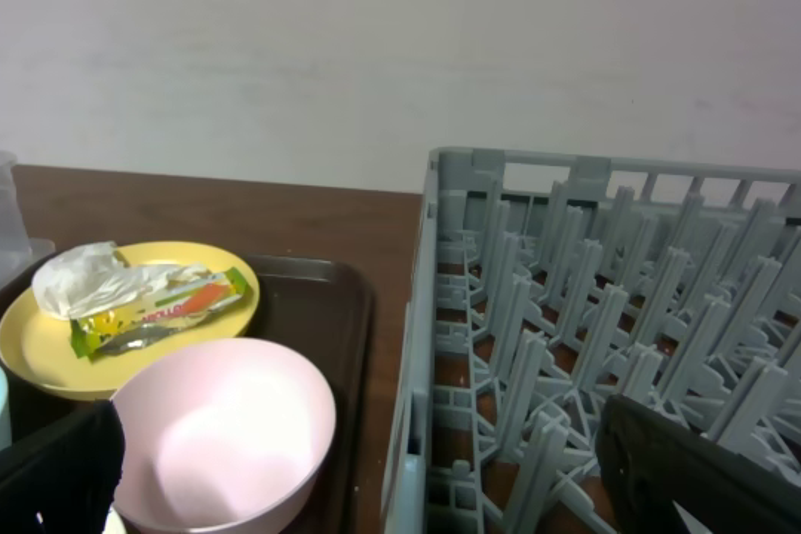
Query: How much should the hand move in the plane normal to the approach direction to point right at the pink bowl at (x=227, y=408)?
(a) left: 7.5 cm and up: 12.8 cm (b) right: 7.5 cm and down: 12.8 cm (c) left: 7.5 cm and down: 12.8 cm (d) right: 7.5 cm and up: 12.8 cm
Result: c
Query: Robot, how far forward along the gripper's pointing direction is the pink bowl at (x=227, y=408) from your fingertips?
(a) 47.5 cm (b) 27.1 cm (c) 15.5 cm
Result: c
